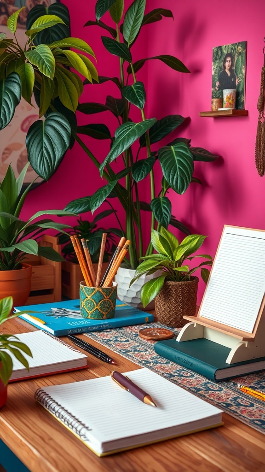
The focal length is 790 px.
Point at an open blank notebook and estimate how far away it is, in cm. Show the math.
Pixel: (127, 411)
Edge pixels: (36, 398), (220, 415)
Size in pixels = √((220 − 36)² + (415 − 398)²) = 185 px
Actual size ≈ 22.9 cm
Distance = focal length × actual size ÷ size in pixels = 790 × 22.9 ÷ 185 = 97.8 cm
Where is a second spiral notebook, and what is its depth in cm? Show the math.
Pixel: (46, 356)
Edge pixels: (12, 358), (84, 354)
Size in pixels = √((84 − 12)² + (358 − 354)²) = 72 px
Actual size ≈ 10.3 cm
Distance = focal length × actual size ÷ size in pixels = 790 × 10.3 ÷ 72 = 113.0 cm
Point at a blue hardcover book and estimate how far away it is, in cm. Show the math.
Pixel: (74, 319)
Edge pixels: (19, 316), (153, 318)
Size in pixels = √((153 − 19)² + (318 − 316)²) = 134 px
Actual size ≈ 22.4 cm
Distance = focal length × actual size ÷ size in pixels = 790 × 22.4 ÷ 134 = 132.1 cm
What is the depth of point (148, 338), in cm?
124.5
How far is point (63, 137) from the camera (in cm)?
137.1
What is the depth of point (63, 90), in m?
1.409
